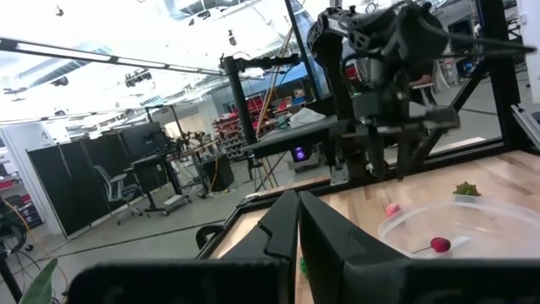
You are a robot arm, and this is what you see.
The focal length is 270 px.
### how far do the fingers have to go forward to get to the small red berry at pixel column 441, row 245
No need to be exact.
23 centimeters.

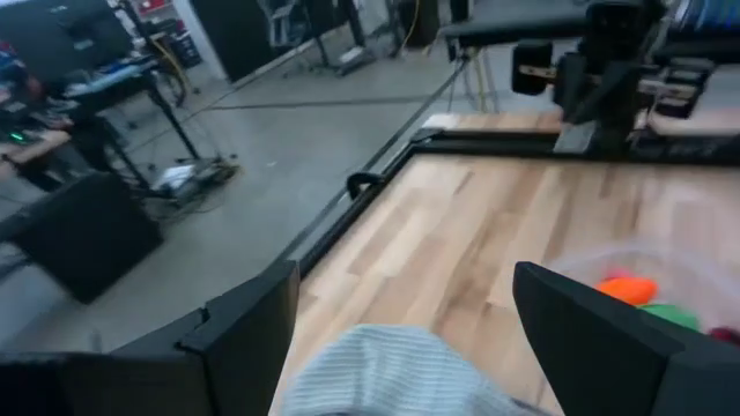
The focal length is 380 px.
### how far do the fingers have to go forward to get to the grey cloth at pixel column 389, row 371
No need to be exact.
26 centimeters.

